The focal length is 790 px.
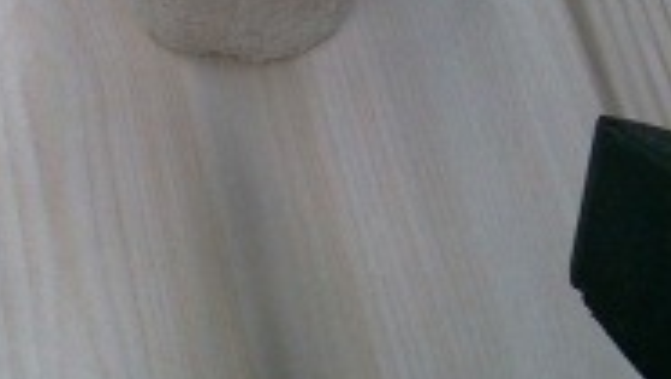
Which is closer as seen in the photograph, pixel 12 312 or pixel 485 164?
pixel 12 312

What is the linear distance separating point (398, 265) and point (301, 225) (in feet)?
0.081

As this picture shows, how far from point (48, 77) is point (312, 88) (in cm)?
6.6

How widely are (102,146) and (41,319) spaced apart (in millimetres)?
43

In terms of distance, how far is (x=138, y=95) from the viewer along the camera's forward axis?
189 millimetres

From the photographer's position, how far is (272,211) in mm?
191

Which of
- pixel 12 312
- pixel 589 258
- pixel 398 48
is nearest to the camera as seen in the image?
pixel 589 258

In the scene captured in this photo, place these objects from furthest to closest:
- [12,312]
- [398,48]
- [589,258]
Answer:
[398,48] > [12,312] > [589,258]

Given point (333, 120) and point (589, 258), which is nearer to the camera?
point (589, 258)

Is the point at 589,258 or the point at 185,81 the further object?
the point at 185,81

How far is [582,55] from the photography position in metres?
0.207

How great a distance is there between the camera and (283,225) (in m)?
0.191

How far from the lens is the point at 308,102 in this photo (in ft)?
0.641

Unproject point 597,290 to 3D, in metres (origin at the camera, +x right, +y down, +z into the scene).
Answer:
(0.031, 0.012, 0.103)

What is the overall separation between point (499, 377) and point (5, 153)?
0.128 m

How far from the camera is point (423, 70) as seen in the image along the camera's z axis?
0.658ft

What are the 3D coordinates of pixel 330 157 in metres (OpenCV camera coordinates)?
(-0.002, -0.008, 0.195)

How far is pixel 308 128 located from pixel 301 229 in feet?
0.081

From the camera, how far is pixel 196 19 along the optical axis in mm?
168

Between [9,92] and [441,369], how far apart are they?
0.404ft

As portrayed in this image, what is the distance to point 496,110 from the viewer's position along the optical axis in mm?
202

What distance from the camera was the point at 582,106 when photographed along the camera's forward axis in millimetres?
206

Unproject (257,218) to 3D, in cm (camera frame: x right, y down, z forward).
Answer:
(-1.9, 0.7, 19.1)
